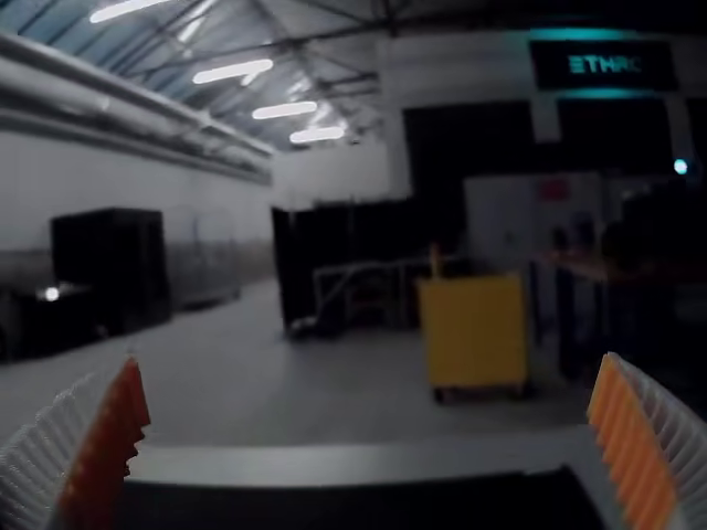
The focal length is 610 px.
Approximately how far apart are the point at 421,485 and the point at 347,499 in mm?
128

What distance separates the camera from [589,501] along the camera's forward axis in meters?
0.786

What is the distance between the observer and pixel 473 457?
107.4cm

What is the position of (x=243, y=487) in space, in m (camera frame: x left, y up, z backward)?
(0.212, -0.374, -1.015)

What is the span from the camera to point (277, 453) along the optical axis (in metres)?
1.216

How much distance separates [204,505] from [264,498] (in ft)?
0.342

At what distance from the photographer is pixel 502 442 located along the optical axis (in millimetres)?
1138

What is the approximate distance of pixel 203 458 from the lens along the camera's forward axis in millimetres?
1199

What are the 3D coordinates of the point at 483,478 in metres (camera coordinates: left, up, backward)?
(-0.203, -0.335, -0.953)

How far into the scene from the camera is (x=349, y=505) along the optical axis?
0.910 metres

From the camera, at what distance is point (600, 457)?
37.57 inches

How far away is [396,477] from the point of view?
101.8 centimetres

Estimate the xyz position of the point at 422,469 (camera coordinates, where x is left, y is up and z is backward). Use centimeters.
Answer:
(-10.8, -34.3, -104.0)

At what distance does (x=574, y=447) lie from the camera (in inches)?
40.58
